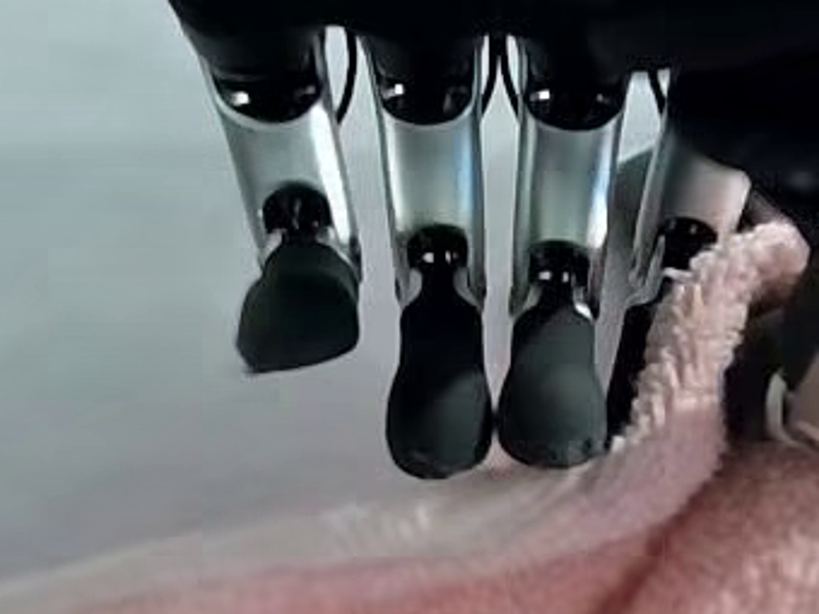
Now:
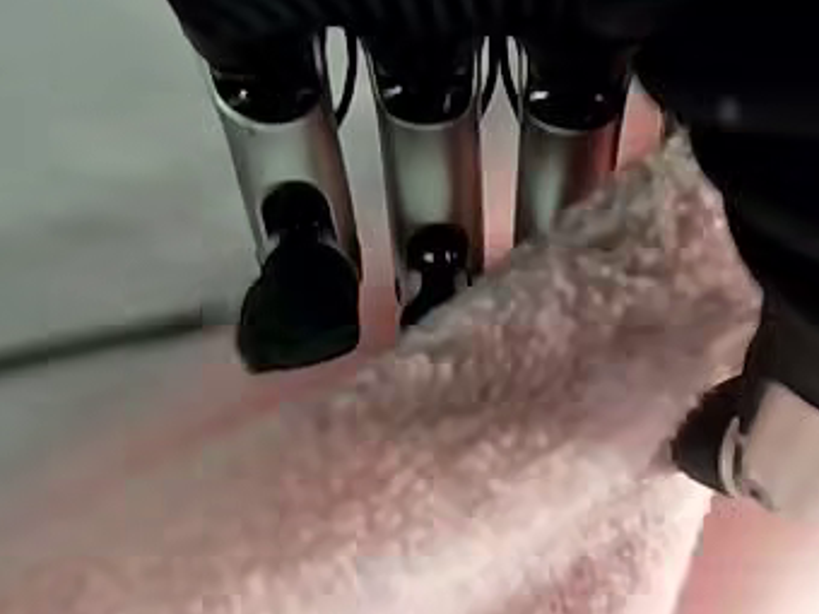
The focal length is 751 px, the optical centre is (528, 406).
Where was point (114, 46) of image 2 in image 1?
[94, 521]
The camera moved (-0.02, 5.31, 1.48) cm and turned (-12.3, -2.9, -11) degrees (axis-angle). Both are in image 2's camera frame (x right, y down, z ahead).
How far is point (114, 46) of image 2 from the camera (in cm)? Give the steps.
Same point in image 1: (94, 521)
Lens distortion: small
Without the rotation = (94, 521) rotated by (12.3, 2.9, 11) degrees = (144, 280)
Shift in y = 280 - 46 = 234 px
Pixels from centre = 280 - 406 = -126 px
Depth = (focal length * move down - pixels from centre * move ahead) / shift = (751 * 5.31 - (-126) * 1.48) / 234 = (3987.81 - (-186.48)) / 234 = 4174.29 / 234 = 17.8 cm
